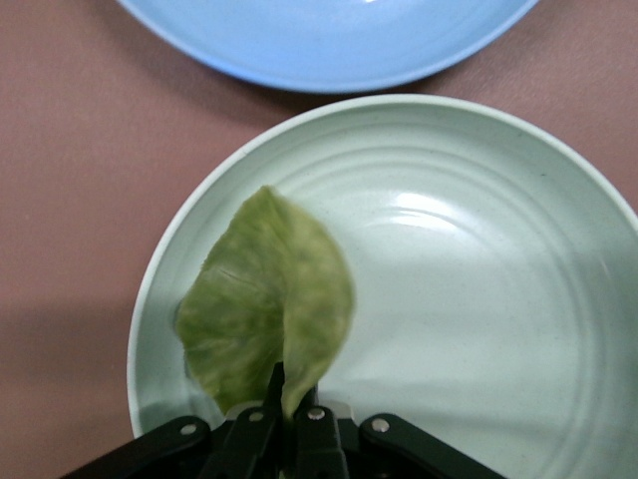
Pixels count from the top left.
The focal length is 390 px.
(1) The mint green plate seen at (498, 249): less than 27 cm from camera? Answer yes or no.
Solution: Yes.
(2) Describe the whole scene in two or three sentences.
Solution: A black gripper holds a green leaf over a pale mint green plate. Part of a blue dish is visible at the top of the view. Both dishes rest on a brownish-pink surface.
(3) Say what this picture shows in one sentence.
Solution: The picture shows a gripper pinching a green leaf above a pale green plate, with part of a blue dish nearby.
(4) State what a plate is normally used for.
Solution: Serving or holding food
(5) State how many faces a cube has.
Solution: A cube has six faces.
(6) Tell me the distance from the camera to the surface at (63, 336). No need to be exact.
Solution: 16 cm.
(7) Give me the depth of the surface at (608, 170). No need to be exact.
Solution: 16 cm.
